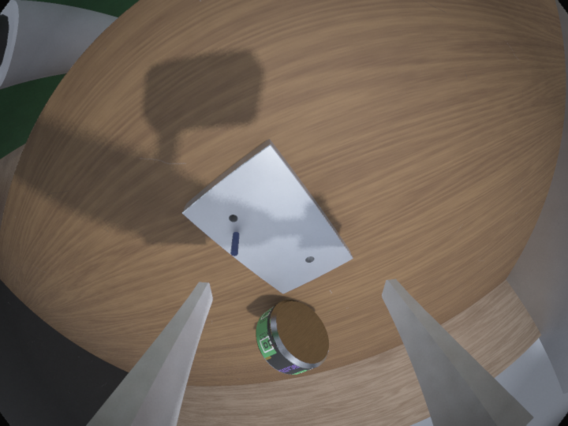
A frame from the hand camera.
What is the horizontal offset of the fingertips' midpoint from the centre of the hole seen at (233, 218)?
4.5 centimetres
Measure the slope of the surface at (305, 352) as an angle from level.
90 deg
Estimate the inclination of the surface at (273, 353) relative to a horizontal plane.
52 deg
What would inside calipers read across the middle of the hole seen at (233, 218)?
0.7 centimetres
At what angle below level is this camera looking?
55 deg
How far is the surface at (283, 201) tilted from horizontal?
0 deg
